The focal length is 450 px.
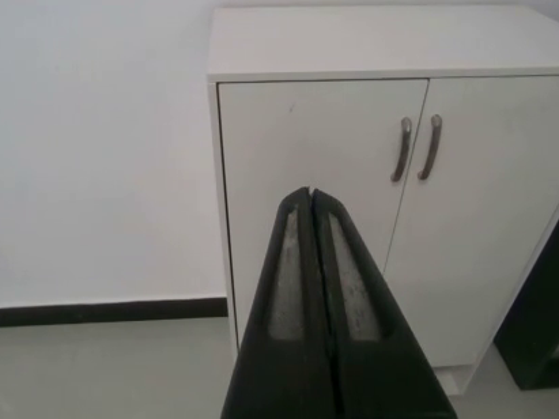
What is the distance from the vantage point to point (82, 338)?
3.636 ft

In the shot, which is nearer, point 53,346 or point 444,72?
point 444,72

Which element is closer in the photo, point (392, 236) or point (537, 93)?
point (537, 93)

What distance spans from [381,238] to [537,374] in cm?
59.3

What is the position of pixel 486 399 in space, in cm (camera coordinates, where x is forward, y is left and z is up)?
(102.2, -48.0, -44.1)

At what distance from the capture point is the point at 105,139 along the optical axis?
830 millimetres

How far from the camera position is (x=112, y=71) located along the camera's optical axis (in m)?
0.752

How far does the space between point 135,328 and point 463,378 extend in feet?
2.616

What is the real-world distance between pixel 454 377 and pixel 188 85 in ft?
2.812

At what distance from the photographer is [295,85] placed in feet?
1.622

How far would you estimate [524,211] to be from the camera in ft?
2.167

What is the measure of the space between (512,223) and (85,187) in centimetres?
77.5

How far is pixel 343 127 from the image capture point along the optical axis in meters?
0.537

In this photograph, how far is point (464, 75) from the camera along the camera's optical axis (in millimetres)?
514

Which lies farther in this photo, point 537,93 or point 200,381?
point 200,381

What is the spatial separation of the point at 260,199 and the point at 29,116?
48.7 cm

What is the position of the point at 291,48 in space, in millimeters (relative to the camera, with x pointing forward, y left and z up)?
(544, -15, 194)

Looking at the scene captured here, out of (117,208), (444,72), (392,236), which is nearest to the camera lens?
(444,72)

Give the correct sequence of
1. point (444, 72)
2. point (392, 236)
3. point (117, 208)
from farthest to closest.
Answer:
point (117, 208)
point (392, 236)
point (444, 72)

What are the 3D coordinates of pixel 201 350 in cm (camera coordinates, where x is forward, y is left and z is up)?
(109.1, 19.2, -34.8)

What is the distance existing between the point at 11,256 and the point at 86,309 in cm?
22.2

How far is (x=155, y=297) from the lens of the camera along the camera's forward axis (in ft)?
3.670

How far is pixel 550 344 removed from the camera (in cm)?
89.5
